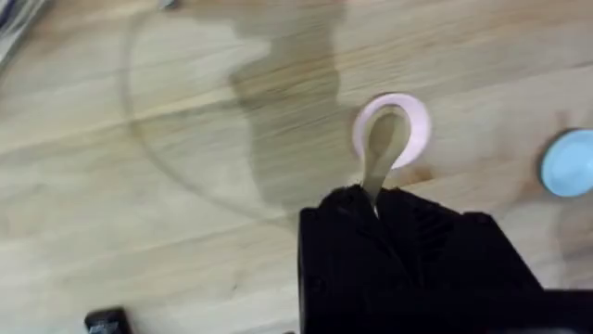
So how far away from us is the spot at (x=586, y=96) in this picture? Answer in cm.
37.2 cm, roughly.
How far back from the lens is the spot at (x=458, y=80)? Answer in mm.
The camera is 354 mm from the spot at (x=458, y=80).
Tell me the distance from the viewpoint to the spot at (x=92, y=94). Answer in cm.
Close to 32.6 cm.
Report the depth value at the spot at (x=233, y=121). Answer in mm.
Depth: 346 mm.
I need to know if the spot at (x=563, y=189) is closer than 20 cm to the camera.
no
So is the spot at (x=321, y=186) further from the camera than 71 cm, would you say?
no
